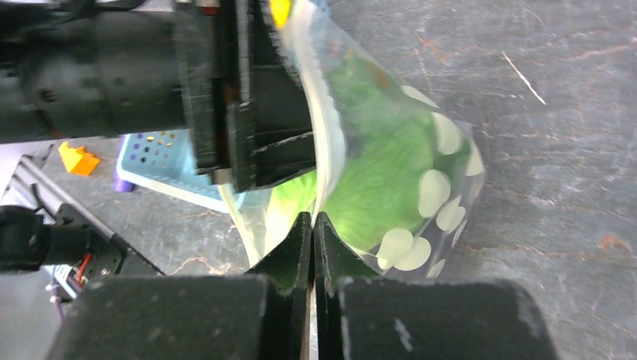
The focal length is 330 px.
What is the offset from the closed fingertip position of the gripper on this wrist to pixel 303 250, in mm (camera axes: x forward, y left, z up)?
(-52, 3, -4)

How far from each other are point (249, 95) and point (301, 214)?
5.7cm

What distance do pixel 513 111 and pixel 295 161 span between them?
254mm

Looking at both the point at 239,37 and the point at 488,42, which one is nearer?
the point at 239,37

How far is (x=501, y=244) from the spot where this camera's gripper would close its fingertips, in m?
0.233

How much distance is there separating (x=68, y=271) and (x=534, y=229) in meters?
0.672

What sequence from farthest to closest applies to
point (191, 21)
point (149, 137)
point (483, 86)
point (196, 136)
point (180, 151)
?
point (180, 151), point (149, 137), point (483, 86), point (196, 136), point (191, 21)

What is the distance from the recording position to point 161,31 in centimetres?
14.1

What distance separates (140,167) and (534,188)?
0.462 metres

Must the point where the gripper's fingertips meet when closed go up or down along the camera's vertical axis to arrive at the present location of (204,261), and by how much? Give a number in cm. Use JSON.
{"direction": "down", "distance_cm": 9.1}

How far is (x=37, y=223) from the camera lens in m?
0.453

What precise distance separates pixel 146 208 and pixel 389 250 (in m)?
0.432

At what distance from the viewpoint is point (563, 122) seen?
0.298 meters

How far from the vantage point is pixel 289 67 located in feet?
0.506

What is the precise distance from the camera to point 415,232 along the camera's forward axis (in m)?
0.201

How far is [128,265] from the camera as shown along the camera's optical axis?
48.7 centimetres

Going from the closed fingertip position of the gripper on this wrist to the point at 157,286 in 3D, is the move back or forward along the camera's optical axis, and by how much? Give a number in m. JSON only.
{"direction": "back", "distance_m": 0.116}

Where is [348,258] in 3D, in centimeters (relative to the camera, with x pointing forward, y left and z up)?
(9.1, -0.9, -2.2)

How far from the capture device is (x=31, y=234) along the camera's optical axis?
43.6 cm

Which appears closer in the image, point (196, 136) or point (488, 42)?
point (196, 136)

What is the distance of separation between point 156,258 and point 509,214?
0.453m

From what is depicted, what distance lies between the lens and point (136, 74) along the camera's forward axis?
0.136 metres

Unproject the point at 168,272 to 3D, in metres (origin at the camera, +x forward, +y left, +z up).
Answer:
(0.455, 0.209, -0.129)

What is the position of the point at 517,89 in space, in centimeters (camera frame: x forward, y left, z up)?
(31.9, -19.9, 9.1)

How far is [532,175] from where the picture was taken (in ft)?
0.984

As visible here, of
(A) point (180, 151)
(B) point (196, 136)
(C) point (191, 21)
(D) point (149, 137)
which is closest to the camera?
(C) point (191, 21)

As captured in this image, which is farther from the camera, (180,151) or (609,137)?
(180,151)
